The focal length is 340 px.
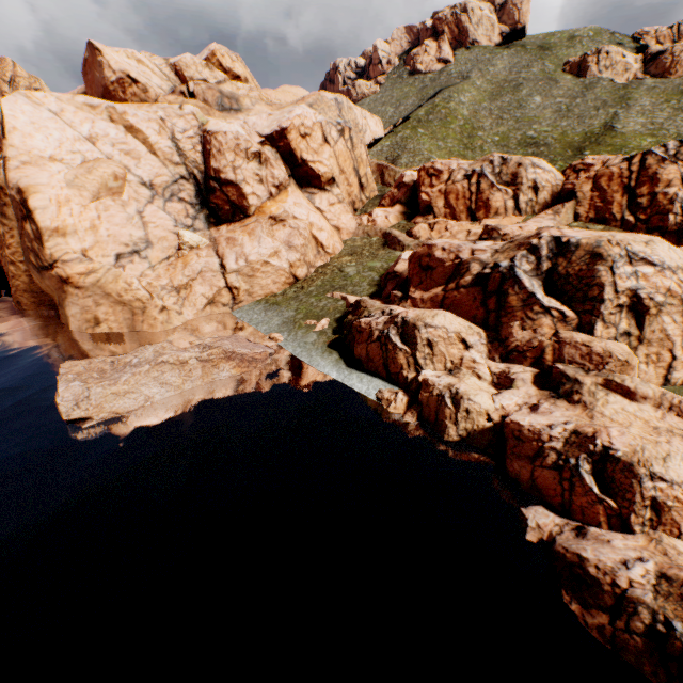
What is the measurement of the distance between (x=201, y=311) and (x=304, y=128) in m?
26.5

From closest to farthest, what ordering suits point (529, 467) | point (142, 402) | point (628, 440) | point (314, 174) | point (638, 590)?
point (638, 590) → point (628, 440) → point (529, 467) → point (142, 402) → point (314, 174)

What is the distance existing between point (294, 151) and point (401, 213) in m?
16.3

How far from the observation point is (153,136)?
37.8 m

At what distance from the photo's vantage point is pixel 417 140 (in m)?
65.1

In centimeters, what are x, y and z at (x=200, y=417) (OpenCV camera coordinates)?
(-805, 435, 1945)

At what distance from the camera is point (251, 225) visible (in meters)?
38.9

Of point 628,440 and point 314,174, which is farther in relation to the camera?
point 314,174

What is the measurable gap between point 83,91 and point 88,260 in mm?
37407

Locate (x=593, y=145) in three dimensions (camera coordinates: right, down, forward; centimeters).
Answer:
(3933, -3052, 5322)

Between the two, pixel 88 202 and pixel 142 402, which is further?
pixel 88 202

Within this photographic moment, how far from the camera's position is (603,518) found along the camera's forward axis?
42.2 ft

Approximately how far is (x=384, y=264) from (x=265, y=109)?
30.6m

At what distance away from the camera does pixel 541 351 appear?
19203 millimetres

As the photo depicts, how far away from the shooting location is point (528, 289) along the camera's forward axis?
19.9 meters

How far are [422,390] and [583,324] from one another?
9.26m

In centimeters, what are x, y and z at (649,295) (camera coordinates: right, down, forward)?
(1613, -243, 1789)

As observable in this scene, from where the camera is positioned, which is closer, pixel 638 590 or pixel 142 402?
pixel 638 590

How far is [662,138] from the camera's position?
5116cm

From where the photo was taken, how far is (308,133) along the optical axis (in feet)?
141

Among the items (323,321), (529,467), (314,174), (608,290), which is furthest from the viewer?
(314,174)

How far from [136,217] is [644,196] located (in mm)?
51209

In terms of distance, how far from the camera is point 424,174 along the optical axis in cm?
4644
